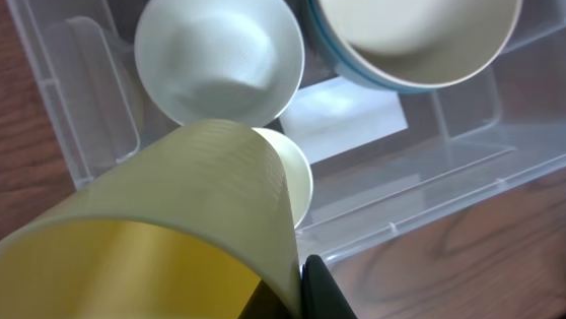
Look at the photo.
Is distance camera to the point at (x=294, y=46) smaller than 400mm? Yes
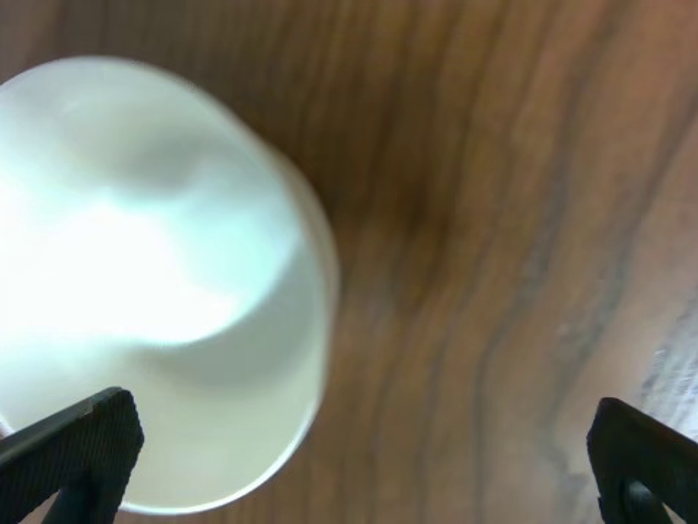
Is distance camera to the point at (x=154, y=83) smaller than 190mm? Yes
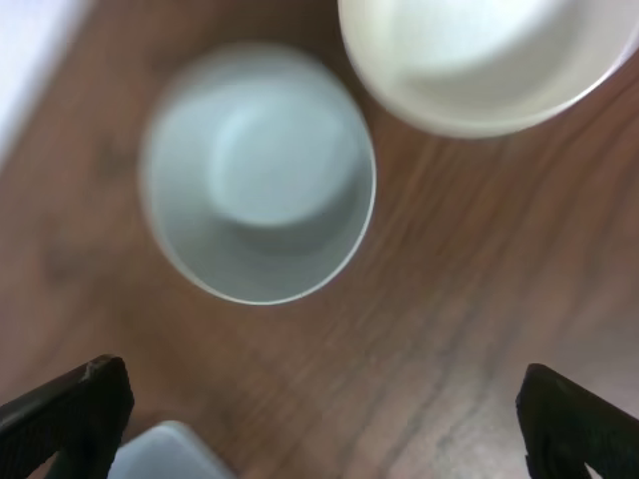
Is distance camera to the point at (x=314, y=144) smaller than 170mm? No
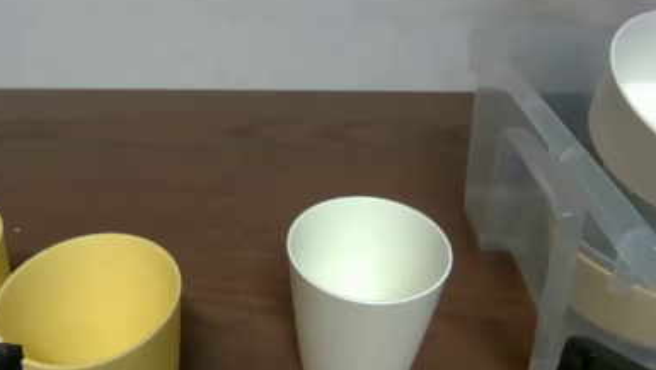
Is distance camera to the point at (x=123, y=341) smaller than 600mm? Yes
